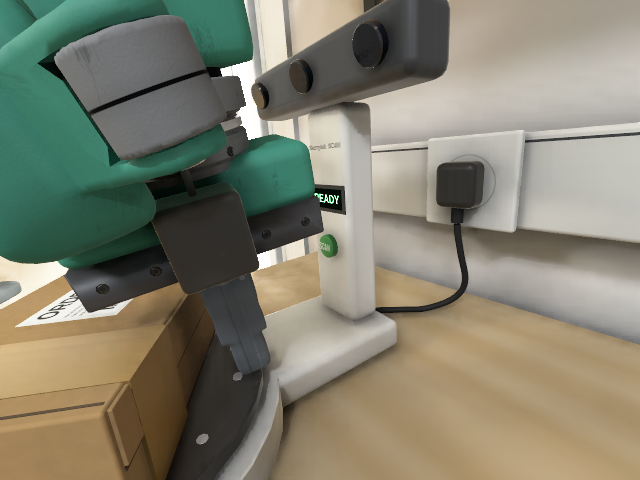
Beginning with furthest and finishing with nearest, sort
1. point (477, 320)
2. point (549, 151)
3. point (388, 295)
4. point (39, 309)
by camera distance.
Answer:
1. point (388, 295)
2. point (477, 320)
3. point (549, 151)
4. point (39, 309)

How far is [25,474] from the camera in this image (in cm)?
10.1

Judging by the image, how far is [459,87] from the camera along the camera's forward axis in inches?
12.87

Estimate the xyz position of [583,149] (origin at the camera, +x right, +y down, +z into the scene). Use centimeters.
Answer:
(19.0, -6.5, 22.3)

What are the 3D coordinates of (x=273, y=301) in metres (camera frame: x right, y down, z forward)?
(-0.056, 0.073, 0.370)

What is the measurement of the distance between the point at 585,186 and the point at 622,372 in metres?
0.135

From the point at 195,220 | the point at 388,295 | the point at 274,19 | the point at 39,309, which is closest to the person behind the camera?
the point at 195,220

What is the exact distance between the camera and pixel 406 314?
31.9 cm

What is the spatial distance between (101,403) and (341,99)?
0.673ft

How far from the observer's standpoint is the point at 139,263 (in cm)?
13.0

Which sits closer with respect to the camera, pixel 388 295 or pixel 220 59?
pixel 220 59

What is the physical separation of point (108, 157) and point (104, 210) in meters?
0.023

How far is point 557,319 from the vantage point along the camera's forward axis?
304mm

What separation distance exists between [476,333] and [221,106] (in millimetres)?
291

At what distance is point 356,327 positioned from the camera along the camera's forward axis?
257 millimetres

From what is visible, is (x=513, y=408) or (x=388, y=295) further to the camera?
(x=388, y=295)

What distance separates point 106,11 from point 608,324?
0.382 m

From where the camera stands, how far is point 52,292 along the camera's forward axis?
205mm

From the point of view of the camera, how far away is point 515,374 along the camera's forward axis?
227mm

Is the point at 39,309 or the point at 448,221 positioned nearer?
the point at 39,309

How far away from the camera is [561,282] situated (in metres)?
0.295

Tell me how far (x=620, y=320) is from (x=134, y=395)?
0.362 m

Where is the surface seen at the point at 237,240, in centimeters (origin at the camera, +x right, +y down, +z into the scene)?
(-3.2, 0.0, 12.1)
